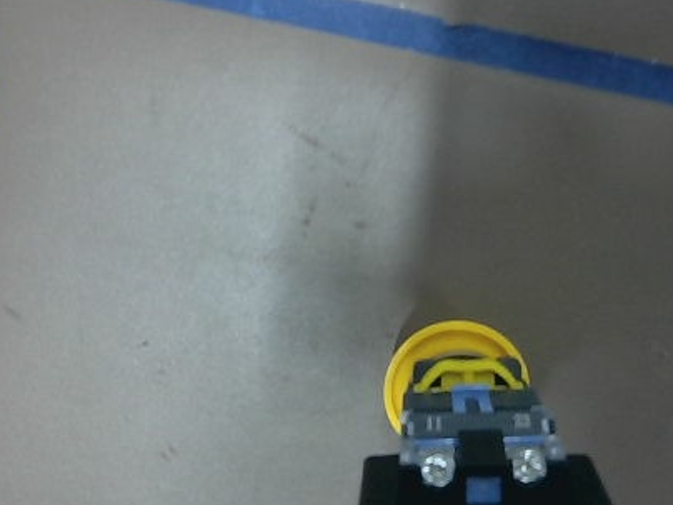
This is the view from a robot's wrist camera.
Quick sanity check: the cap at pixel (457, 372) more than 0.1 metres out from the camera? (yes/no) yes
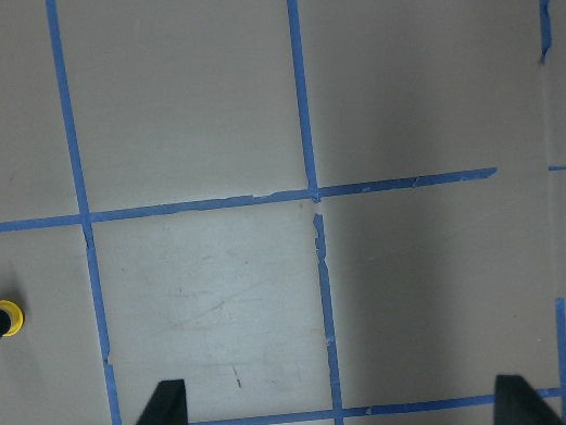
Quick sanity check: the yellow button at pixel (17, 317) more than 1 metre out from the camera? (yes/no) no
